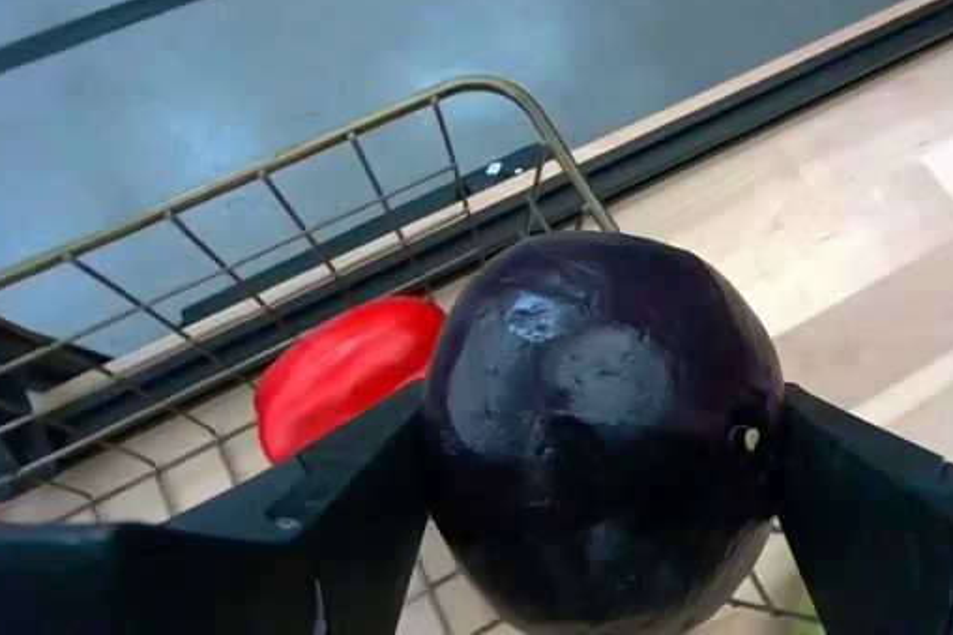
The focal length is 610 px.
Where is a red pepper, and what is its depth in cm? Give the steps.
Pixel: (364, 353)
Opposite edges: (258, 418), (440, 310)
Size in the image = sqrt((440 - 258)^2 + (418 - 310)^2) = 212 px
Real size ≈ 7.9 cm
Depth = focal length * real size / size in the image = 610 * 7.9 / 212 = 22.7 cm
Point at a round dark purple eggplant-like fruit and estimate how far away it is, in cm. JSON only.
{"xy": [605, 384], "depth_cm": 8.0}
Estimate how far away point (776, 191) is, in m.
0.320
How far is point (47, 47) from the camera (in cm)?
111.5
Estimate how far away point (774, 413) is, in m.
0.091
